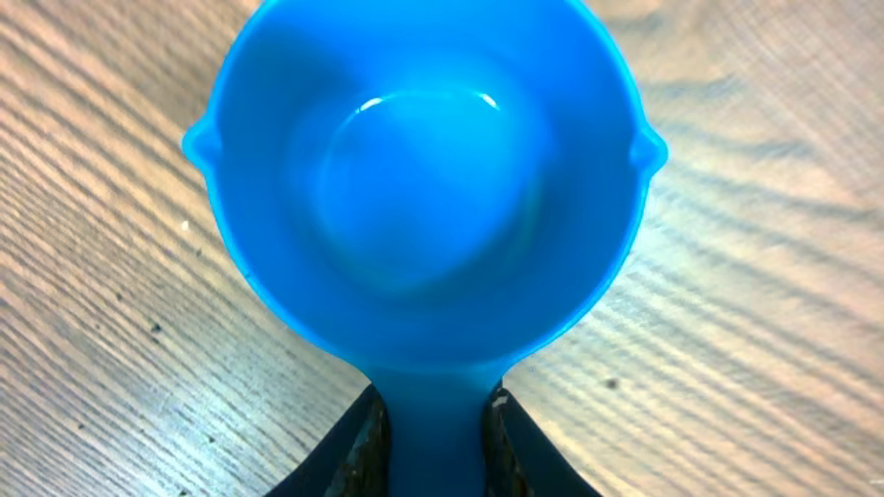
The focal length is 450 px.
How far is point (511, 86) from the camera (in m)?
0.12
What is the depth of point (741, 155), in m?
0.14
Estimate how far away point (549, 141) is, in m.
0.12
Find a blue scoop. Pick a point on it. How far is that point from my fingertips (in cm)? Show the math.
Where the fingertips would meet: at (439, 407), depth ≈ 9.5 cm
Blue scoop: at (424, 147), depth ≈ 13.0 cm
Forward = object depth - fingertip depth = 13.0 - 9.5 = 3.5 cm
Right of the fingertips ≈ -0.5 cm
Down from the fingertips ≈ -6.3 cm
Distance = sqrt(forward^2 + right^2 + down^2) = sqrt(3.5^2 + (-0.5)^2 + (-6.3)^2) = 7.2 cm
